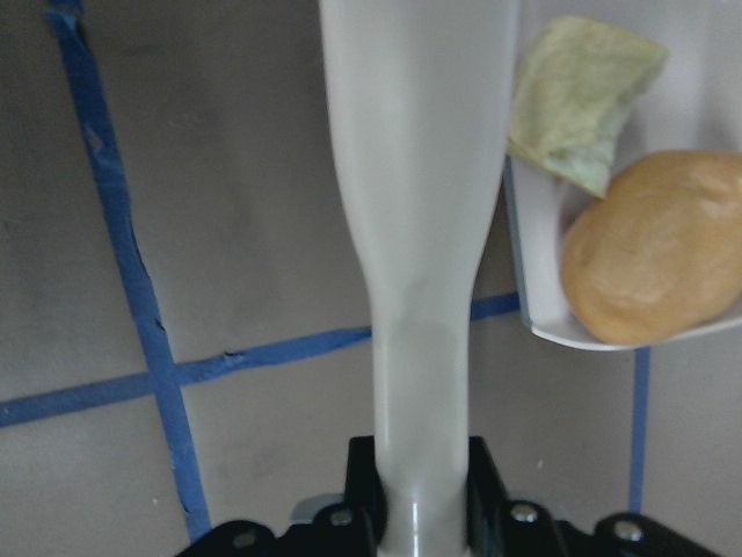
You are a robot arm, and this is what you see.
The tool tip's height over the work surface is 8.4 cm.
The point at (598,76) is 4.0 cm above the work surface.
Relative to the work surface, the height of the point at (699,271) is 5.7 cm.
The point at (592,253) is 3.2 cm above the work surface.
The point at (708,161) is 4.6 cm above the work surface.
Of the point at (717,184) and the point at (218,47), the point at (218,47) is lower.
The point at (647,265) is 4.8 cm above the work surface.
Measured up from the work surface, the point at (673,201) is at 4.6 cm.
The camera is 21.3 cm above the work surface.
